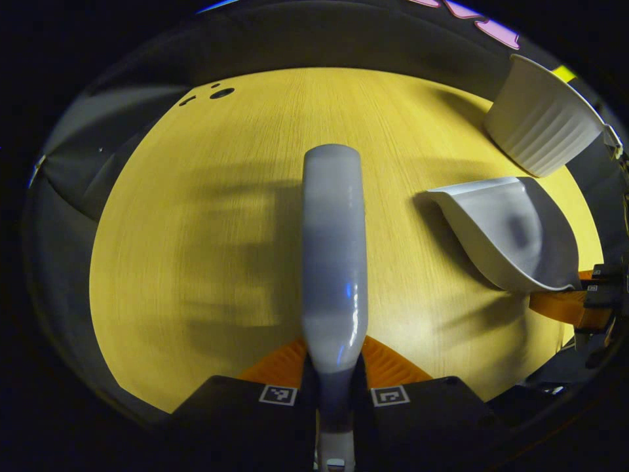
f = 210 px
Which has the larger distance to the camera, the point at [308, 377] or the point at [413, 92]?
The point at [413, 92]
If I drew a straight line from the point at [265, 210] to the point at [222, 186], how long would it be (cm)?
About 7.0 centimetres
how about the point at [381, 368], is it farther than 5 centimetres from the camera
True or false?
True
